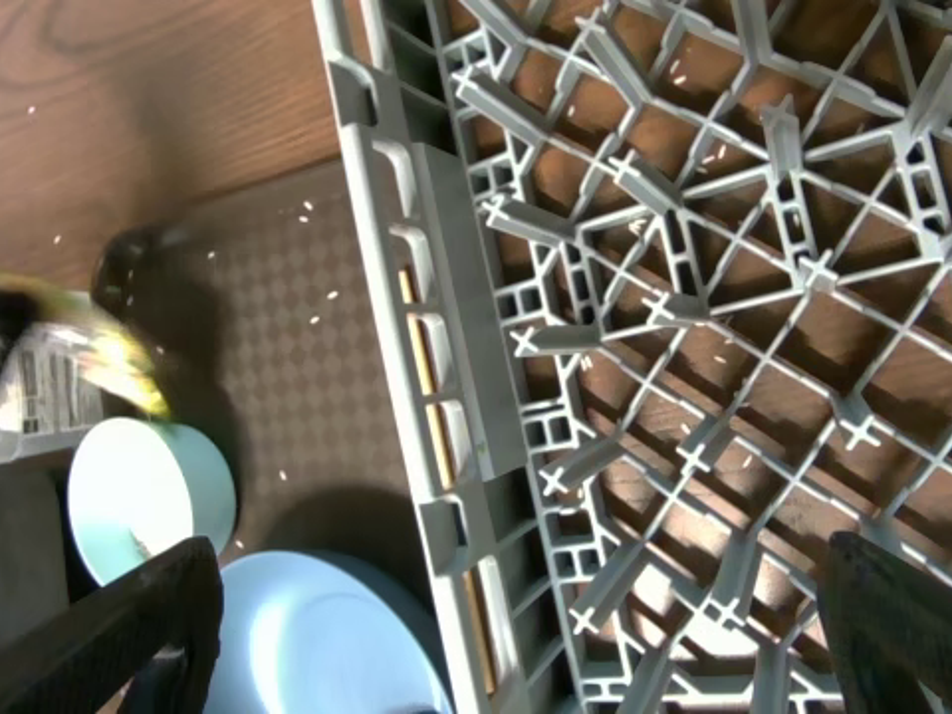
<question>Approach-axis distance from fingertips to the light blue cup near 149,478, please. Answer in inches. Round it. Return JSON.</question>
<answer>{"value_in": 12}</answer>
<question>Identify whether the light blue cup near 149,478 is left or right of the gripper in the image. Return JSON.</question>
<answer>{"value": "left"}</answer>
